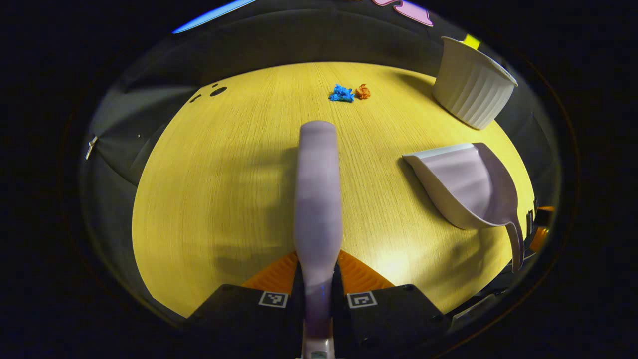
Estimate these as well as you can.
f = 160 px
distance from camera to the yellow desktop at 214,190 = 17.1 cm.
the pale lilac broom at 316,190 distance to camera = 11.8 cm.
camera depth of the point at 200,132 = 22.8 cm.
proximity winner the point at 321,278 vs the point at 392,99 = The point at 321,278.
